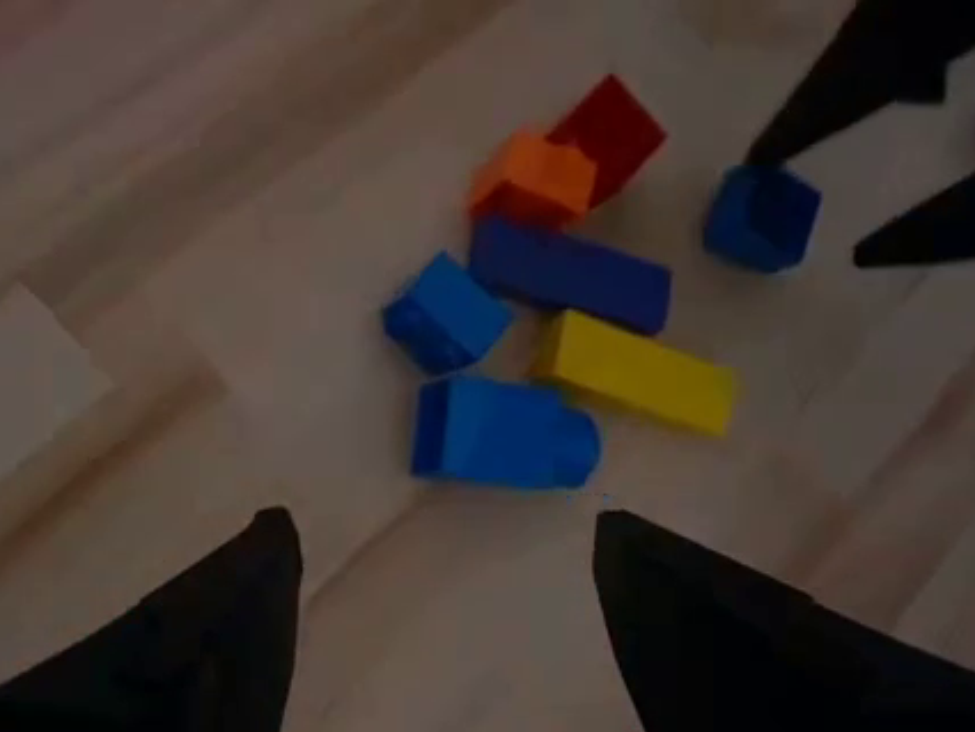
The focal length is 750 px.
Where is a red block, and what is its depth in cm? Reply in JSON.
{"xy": [609, 127], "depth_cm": 26.8}
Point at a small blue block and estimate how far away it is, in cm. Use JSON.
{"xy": [446, 320], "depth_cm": 23.5}
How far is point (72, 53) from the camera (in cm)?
23.9
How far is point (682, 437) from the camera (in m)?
0.293
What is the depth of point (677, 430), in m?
0.289
